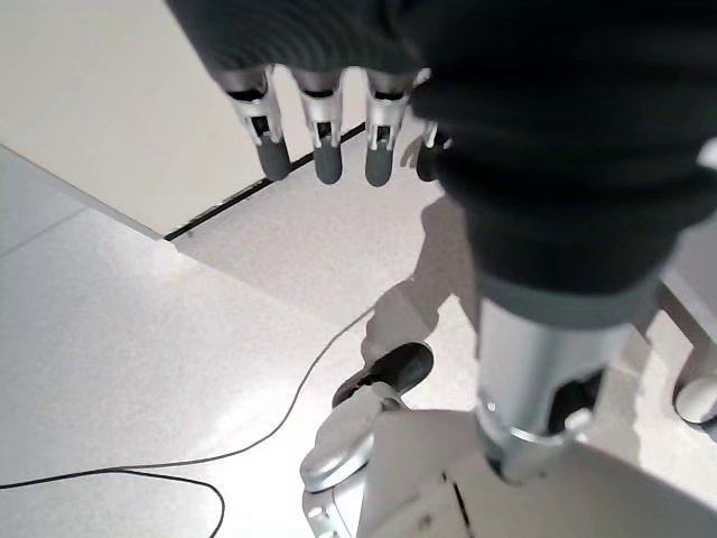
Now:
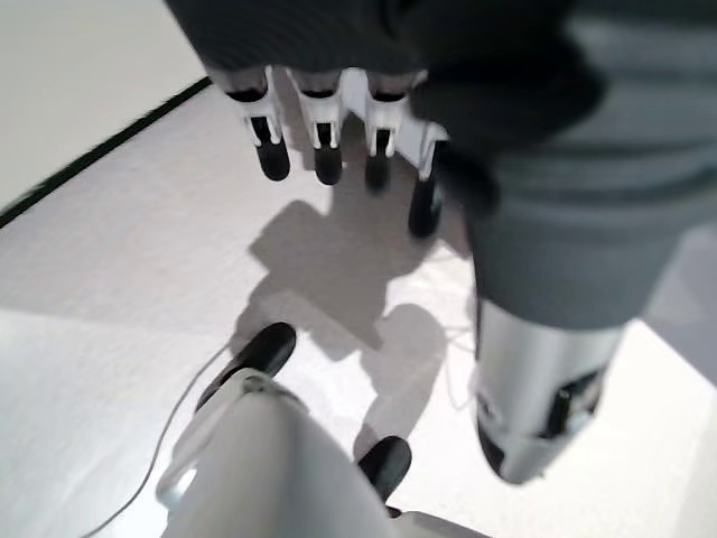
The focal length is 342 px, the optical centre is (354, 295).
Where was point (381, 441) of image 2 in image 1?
hidden
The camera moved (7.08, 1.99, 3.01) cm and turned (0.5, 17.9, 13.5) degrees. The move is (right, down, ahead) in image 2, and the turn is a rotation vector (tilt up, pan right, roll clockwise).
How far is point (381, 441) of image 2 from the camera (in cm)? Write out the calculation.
In image 1: hidden, so can't triangulate
Depth by eye ~ 55.8 cm
